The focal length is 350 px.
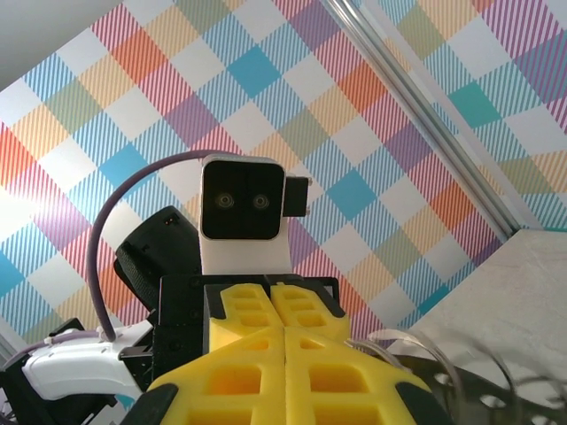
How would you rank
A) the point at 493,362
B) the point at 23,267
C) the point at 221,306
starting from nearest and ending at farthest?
1. the point at 221,306
2. the point at 493,362
3. the point at 23,267

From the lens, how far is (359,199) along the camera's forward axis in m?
0.796

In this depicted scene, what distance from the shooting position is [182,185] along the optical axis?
29.89 inches

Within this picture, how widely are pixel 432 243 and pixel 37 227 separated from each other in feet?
2.883

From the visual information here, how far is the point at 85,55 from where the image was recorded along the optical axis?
2.406ft

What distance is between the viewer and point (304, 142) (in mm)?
782

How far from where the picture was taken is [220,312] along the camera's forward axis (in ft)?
0.419

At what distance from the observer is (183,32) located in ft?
2.470

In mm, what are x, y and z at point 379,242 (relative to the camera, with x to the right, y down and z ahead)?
(231, 66, 802)

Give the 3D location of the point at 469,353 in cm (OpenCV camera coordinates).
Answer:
(31.7, 23.3, 57.4)

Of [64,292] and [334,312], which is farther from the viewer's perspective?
[64,292]

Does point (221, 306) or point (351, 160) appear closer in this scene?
point (221, 306)

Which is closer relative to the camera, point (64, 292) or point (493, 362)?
point (493, 362)

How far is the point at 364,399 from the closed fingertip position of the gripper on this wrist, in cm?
3.7

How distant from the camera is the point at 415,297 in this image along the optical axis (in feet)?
2.673

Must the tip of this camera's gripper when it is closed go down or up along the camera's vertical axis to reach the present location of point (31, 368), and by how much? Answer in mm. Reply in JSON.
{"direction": "down", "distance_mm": 132}

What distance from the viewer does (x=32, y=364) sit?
0.374 meters

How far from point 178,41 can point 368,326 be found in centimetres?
76.7

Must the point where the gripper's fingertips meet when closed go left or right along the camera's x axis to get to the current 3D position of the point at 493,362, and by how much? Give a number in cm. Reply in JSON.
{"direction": "right", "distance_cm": 32.7}

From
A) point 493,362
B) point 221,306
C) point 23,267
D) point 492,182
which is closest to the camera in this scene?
point 221,306

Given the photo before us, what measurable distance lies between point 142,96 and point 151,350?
0.604m

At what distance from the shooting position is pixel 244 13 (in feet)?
2.511

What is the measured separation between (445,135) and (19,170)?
93.3cm

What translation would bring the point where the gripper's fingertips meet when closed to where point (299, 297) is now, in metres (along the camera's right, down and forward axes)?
(0.007, 0.002, 0.062)

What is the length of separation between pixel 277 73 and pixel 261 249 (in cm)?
67.3

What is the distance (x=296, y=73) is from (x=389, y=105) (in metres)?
0.227

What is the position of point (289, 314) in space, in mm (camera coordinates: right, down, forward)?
(4, 39, 135)
